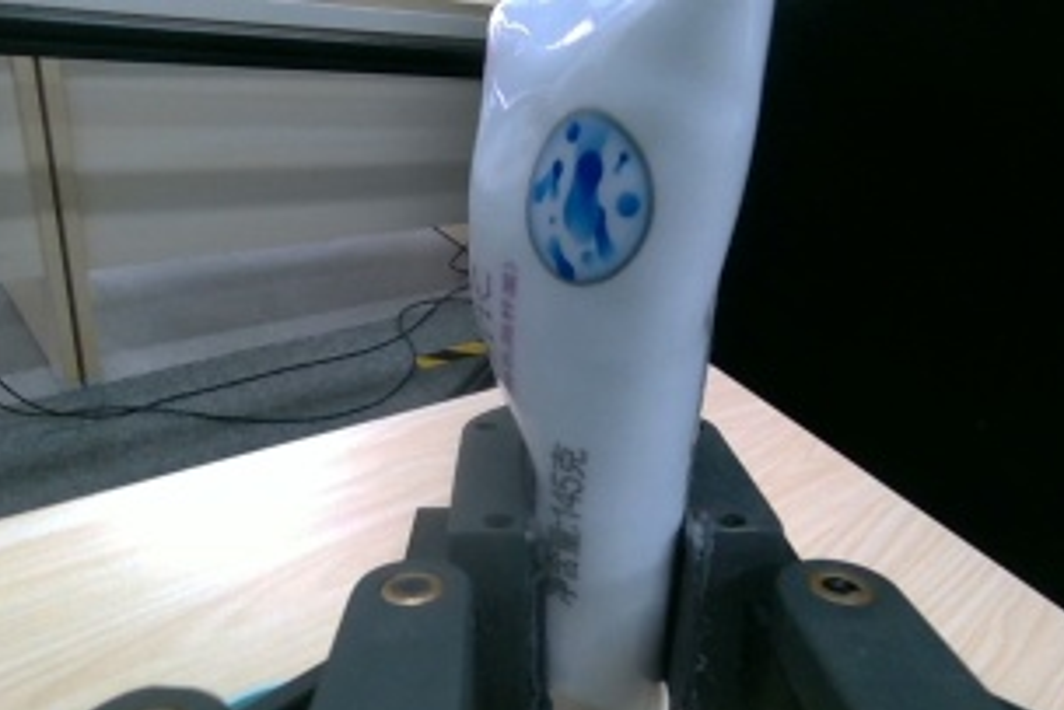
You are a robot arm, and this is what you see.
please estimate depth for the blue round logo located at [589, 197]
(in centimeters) 7 cm
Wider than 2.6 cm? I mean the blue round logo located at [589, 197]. No
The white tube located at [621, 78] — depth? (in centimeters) 6 cm
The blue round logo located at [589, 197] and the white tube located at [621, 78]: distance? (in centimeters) 1 cm
